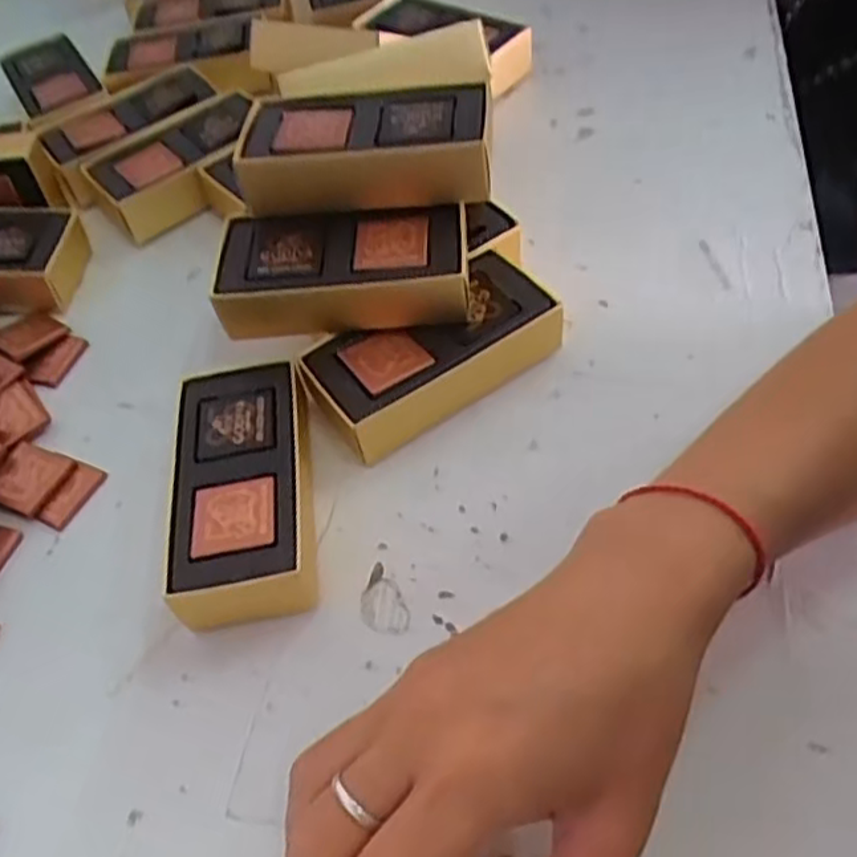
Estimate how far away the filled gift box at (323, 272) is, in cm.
38.0
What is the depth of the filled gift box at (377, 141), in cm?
38.1
